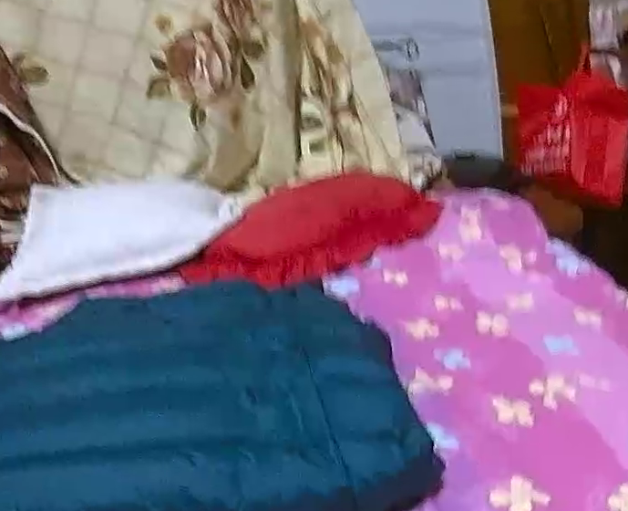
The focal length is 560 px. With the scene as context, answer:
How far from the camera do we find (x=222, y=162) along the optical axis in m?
1.167

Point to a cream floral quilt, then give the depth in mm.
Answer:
[169,22], 1073 mm

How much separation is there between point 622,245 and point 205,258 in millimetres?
974

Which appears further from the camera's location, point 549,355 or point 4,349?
point 549,355

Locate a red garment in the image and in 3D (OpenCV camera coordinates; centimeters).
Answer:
(324, 232), at (1.5, -3.4, 81.8)

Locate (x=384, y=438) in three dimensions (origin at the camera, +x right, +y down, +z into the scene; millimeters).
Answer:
(50, 119, 360)

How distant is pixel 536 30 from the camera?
4.488ft

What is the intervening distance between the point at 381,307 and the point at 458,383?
179 millimetres

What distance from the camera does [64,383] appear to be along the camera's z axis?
0.411 m

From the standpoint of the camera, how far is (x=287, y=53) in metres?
1.139

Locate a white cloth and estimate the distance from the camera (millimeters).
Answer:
(114, 239), 861 millimeters

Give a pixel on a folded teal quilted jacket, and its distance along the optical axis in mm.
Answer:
(107,422), 378 mm

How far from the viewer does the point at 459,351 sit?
0.572m

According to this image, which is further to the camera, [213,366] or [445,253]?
[445,253]

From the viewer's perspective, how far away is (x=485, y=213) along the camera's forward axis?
2.962 feet

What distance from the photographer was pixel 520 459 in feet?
1.343

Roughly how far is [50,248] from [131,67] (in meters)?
0.458

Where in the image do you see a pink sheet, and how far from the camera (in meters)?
(588,414), 0.455 meters

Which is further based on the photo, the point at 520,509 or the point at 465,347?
the point at 465,347

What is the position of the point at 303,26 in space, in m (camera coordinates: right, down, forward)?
(0.000, -0.461, 1.061)

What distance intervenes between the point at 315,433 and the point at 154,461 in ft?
0.364

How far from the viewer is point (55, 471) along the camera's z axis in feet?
1.074
